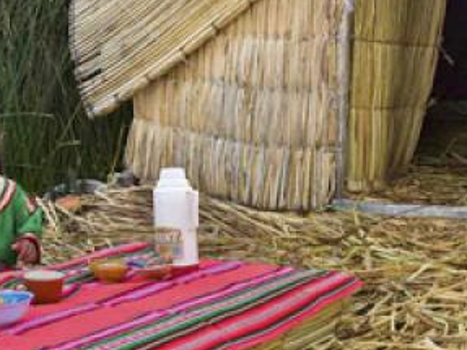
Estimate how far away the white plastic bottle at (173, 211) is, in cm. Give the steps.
Endpoints: (175, 166), (175, 266)
Real size ≈ 27.6 cm
Apparent size = 266 - 166 = 100 px
Focal length ≈ 1080 px
Depth = focal length × real size / apparent size = 1080 × 27.6 / 100 = 298.1 cm
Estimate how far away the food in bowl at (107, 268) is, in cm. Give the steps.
Endpoints: (90, 270), (130, 270)
Real size ≈ 10.4 cm
Apparent size = 130 - 90 = 40 px
Depth = focal length × real size / apparent size = 1080 × 10.4 / 40 = 280.8 cm
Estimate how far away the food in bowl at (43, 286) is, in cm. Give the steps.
Endpoints: (23, 283), (65, 283)
Real size ≈ 10.1 cm
Apparent size = 65 - 23 = 42 px
Depth = focal length × real size / apparent size = 1080 × 10.1 / 42 = 259.7 cm
